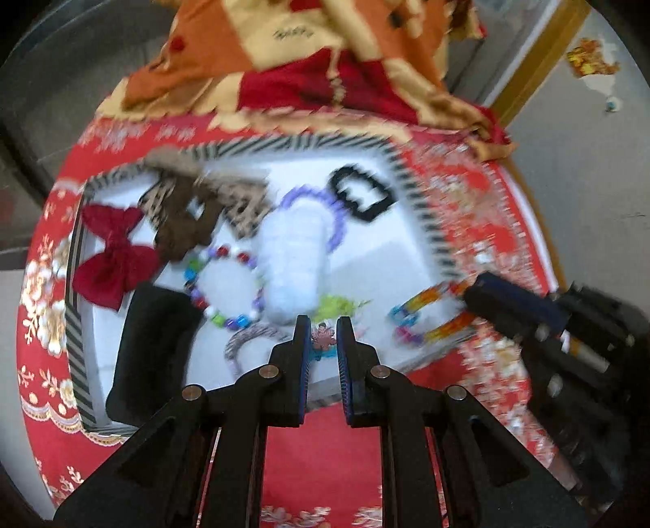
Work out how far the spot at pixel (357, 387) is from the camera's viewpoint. approx. 73 millimeters
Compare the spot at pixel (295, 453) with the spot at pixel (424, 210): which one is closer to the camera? the spot at pixel (295, 453)
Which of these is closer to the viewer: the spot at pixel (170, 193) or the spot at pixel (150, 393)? the spot at pixel (150, 393)
